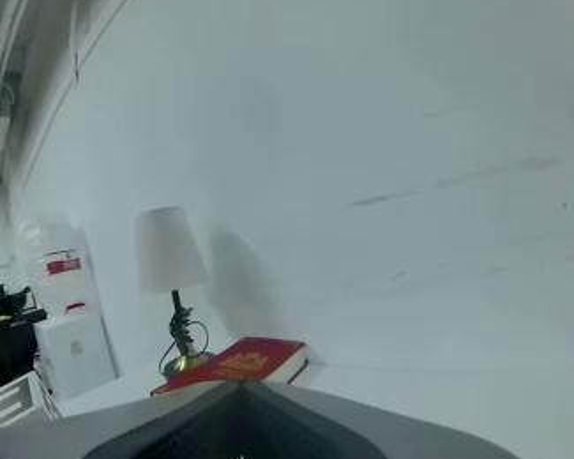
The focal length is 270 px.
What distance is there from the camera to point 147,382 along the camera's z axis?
0.509m

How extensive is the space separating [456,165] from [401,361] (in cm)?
33.4

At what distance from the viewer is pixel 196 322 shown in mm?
691

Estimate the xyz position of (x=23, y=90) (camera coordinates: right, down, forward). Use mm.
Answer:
(-2932, -1668, 1990)

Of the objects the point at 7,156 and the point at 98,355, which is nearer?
the point at 98,355

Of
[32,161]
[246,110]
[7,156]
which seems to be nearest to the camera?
[246,110]

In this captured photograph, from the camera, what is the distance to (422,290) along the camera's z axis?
0.411m

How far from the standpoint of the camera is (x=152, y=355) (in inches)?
32.89

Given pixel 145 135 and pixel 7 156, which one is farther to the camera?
pixel 7 156

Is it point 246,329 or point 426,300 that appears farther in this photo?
point 246,329

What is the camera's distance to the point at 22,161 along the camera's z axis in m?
2.179

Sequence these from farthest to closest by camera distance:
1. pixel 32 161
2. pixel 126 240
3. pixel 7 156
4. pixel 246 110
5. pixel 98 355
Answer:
pixel 7 156, pixel 32 161, pixel 98 355, pixel 126 240, pixel 246 110

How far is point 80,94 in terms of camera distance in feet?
3.552

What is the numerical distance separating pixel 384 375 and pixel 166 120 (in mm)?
827

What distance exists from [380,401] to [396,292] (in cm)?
17.7

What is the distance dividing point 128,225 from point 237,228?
1.730 feet

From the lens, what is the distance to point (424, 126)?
396mm

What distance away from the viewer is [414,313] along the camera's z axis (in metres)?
0.418

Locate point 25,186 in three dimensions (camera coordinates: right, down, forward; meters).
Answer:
(-2.781, -0.514, 2.057)

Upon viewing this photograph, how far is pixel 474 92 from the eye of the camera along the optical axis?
13.86 inches

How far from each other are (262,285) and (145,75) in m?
0.796

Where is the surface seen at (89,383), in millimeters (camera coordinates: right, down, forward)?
(-911, 729, 925)

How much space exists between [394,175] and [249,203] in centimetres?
29.8
